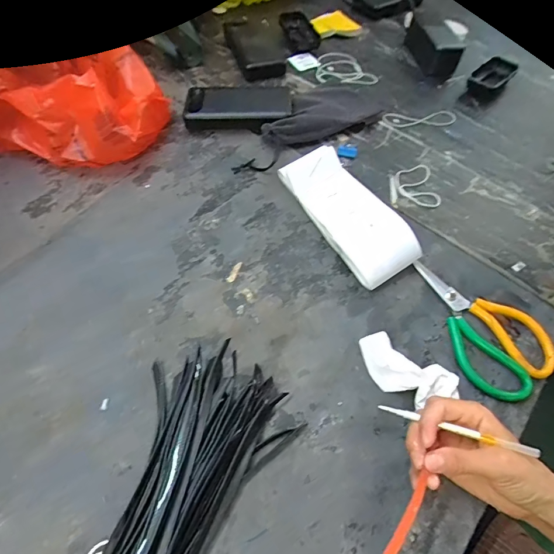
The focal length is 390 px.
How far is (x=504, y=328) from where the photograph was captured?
0.448m

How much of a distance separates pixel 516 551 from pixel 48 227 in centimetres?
65.5

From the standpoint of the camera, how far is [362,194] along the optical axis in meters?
0.487

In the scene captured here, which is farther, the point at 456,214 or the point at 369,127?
the point at 369,127

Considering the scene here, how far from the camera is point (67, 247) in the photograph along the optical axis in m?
0.477

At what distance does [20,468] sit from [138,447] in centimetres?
10.3

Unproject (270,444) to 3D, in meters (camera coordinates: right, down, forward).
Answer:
(-0.006, 0.159, 0.372)

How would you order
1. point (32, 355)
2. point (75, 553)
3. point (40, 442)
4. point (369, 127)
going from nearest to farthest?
point (75, 553) < point (40, 442) < point (32, 355) < point (369, 127)

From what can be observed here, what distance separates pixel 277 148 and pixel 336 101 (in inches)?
5.69

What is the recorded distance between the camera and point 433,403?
0.332 meters

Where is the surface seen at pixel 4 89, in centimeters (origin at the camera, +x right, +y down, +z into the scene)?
(-34.8, -24.0, 50.1)

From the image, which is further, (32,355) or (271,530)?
(32,355)

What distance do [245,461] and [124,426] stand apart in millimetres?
122

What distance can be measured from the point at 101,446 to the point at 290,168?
1.281 feet

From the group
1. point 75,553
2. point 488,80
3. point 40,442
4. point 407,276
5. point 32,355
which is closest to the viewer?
point 75,553

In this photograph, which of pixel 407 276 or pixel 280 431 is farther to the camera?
pixel 407 276

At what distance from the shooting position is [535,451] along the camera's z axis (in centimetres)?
30.7

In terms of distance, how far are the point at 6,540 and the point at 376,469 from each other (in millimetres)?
321

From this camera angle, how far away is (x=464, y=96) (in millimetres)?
677

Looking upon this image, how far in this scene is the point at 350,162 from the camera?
0.557 metres

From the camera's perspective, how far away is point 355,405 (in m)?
0.396

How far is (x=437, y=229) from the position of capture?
490 mm

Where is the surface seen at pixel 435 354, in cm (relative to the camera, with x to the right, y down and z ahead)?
(17.3, 8.4, 42.5)
